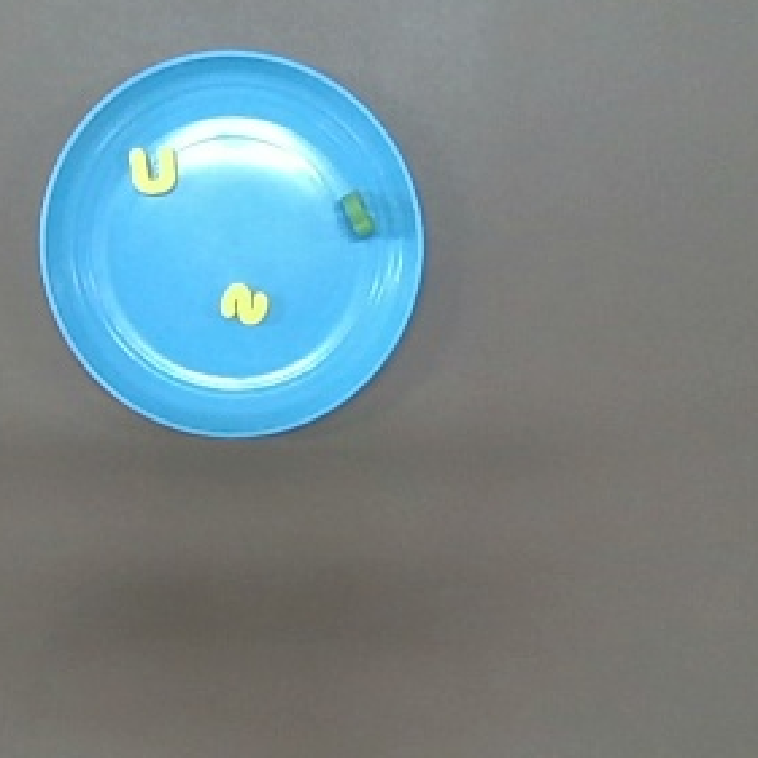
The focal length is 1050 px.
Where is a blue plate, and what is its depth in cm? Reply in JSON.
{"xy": [233, 303], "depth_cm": 56.3}
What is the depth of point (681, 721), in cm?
62.0
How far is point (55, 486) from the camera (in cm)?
59.2
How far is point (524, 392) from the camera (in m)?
0.58
